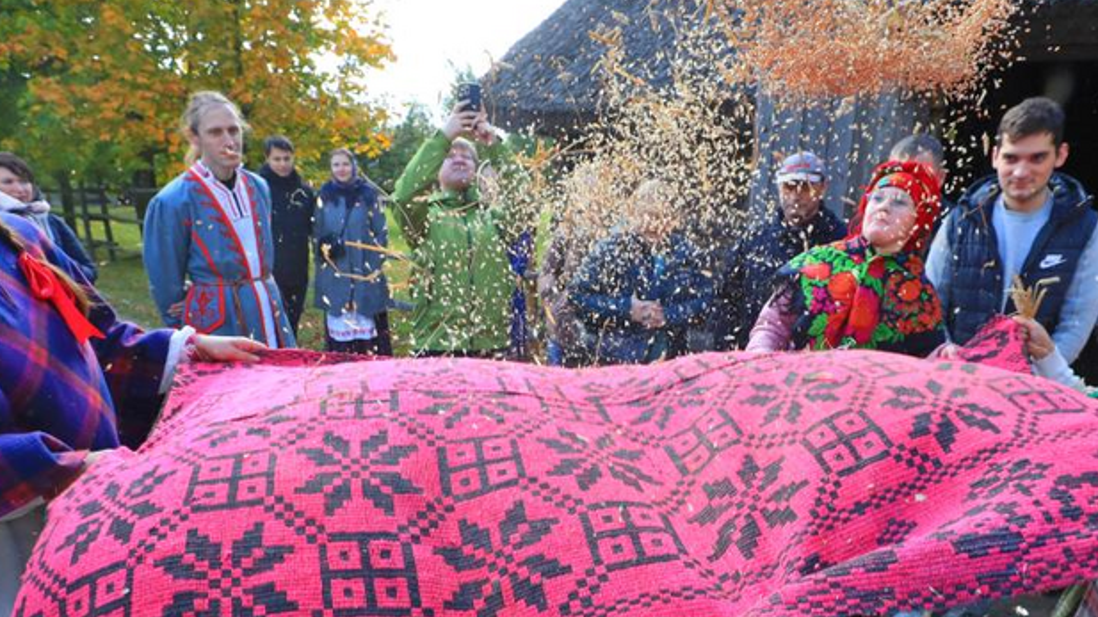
spatial distance the spot at pixel (559, 585) to the spot at pixel (209, 230) (m): 2.56
camera range to the man in navy puffer vest seen at (1029, 251) (m): 2.89
foreground pick, the woman with blonde hair seen at (216, 235) vs the spot at pixel (801, 470): spot at pixel (801, 470)
